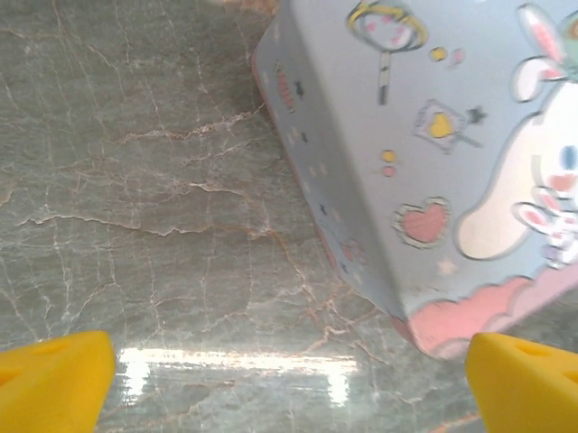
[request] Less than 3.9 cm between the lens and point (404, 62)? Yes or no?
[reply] No
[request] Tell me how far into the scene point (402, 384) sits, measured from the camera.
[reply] 20.7 cm
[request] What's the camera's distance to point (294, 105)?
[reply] 12.2 cm
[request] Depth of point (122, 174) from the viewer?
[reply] 15.0 cm
